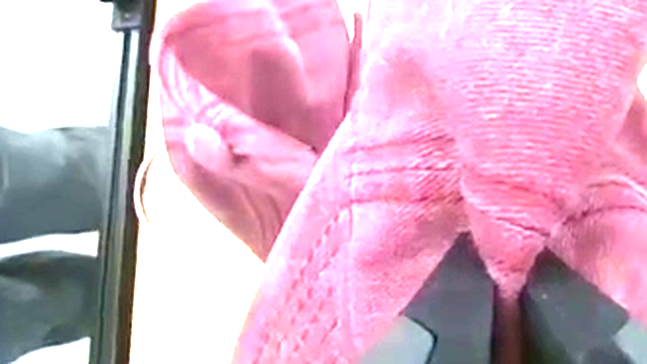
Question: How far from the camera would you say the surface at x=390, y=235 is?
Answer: Approx. 0.107 m

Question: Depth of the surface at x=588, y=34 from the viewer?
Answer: Approx. 0.093 m

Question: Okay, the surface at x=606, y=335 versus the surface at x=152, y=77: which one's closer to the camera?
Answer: The surface at x=606, y=335

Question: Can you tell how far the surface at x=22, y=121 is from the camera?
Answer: Approx. 1.806 m

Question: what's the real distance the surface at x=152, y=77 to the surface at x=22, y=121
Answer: Approx. 1.448 m

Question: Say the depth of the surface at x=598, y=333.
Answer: Approx. 0.066 m

